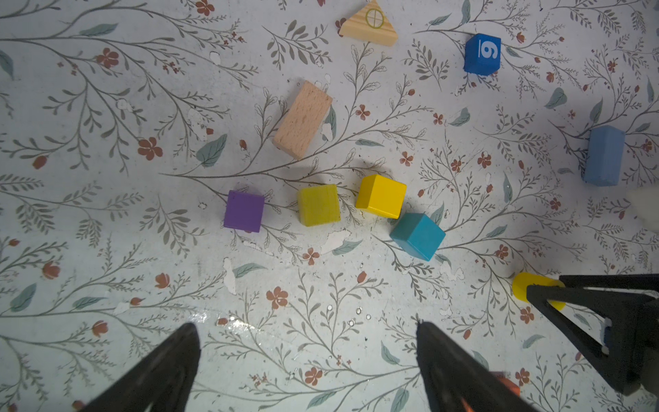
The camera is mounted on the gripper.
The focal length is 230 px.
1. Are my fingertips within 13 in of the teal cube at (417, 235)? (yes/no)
yes
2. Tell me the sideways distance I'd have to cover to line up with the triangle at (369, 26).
right 2.3 in
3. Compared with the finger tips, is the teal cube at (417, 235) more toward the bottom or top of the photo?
top
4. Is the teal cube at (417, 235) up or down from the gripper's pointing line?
down
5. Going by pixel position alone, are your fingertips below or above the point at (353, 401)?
above
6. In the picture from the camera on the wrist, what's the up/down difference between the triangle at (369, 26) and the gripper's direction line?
up 5.1 in
